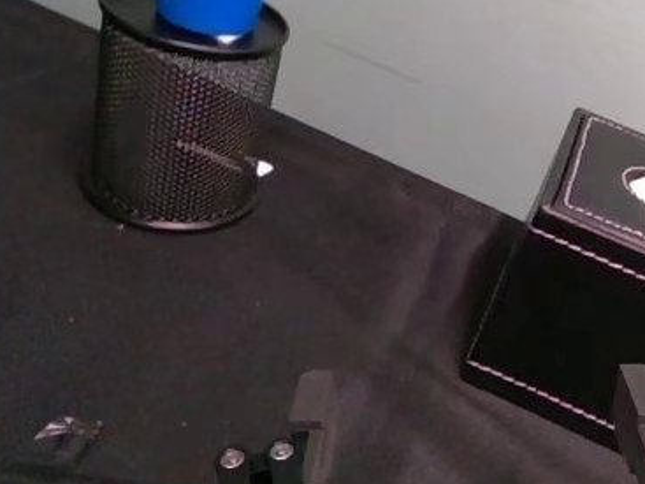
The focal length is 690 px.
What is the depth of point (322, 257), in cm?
34.9
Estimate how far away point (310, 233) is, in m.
0.364
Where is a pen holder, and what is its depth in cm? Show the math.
Position in the image: (183, 99)
Opposite edges: (97, 92), (264, 124)
Span in the image = √((264 − 97)² + (124 − 92)²) = 170 px
Physical span ≈ 7.5 cm
Distance from the camera = focal length × physical span ÷ span in the image = 690 × 7.5 ÷ 170 = 30.4 cm
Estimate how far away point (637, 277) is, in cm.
26.4
